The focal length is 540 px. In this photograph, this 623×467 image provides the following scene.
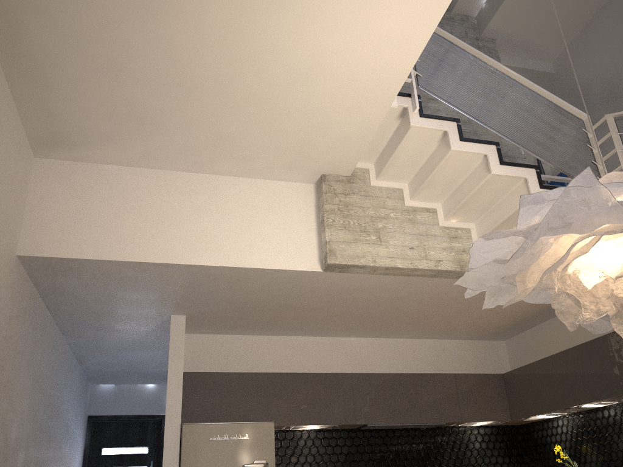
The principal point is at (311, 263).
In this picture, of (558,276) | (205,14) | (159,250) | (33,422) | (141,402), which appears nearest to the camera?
(558,276)

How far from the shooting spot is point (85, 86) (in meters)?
3.46

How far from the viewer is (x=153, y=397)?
805 cm

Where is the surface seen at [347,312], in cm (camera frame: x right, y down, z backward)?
(35, 49, -536)

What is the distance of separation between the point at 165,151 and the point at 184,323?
1775 mm

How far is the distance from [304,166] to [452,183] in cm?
121

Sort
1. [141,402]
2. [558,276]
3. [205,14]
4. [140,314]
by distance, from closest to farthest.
[558,276] < [205,14] < [140,314] < [141,402]

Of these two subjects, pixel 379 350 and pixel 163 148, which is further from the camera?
pixel 379 350

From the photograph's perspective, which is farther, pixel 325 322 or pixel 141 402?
pixel 141 402

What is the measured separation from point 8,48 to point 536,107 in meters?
3.66

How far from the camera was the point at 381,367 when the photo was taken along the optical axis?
243 inches

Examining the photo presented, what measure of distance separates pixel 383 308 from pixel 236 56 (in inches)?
114

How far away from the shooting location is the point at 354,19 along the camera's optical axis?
10.1ft

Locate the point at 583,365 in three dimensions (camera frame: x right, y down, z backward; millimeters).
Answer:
(2503, 944, -4953)

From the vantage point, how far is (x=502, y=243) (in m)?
1.89

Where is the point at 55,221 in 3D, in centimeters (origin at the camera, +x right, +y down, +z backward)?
(-189, -31, -397)

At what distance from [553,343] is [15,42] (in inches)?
220

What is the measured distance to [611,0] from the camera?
5.35 m

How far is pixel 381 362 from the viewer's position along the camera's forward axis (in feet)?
20.4

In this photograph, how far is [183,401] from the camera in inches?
203

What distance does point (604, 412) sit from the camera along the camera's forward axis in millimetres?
5121

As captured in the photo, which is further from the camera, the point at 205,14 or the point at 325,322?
the point at 325,322

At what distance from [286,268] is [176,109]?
4.75ft
